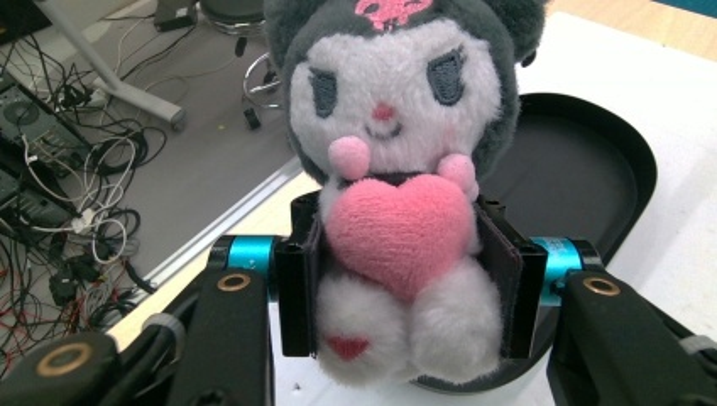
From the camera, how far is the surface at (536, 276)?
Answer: approximately 7.3 centimetres
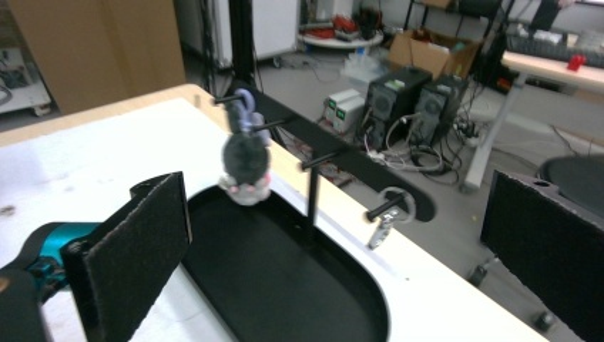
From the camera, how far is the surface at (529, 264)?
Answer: approximately 7.7 centimetres
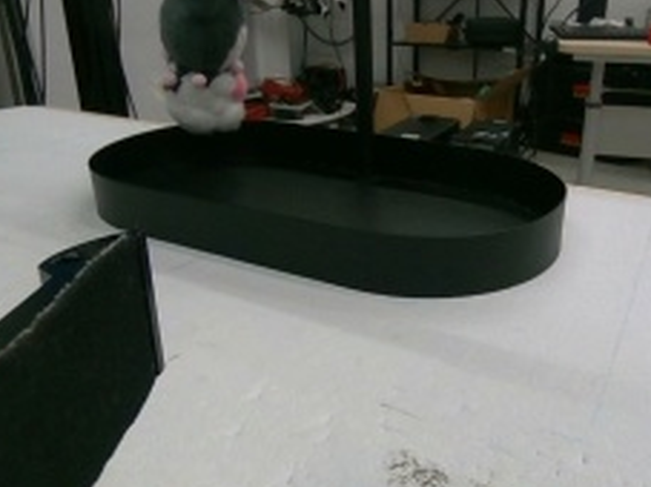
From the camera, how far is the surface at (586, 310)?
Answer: approximately 26.1 centimetres
